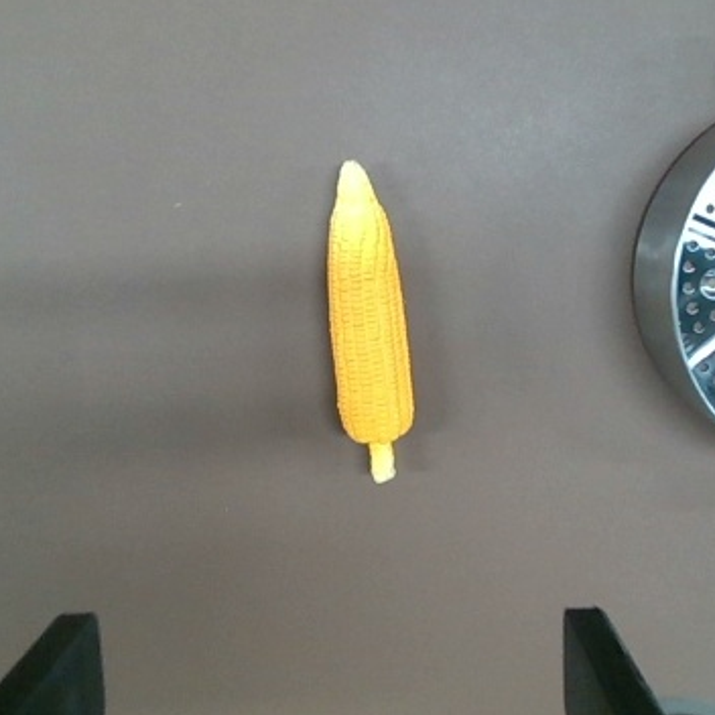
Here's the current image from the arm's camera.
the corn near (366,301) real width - 4.6 centimeters
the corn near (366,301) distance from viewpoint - 49.1 centimeters
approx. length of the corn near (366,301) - 21.1 centimeters
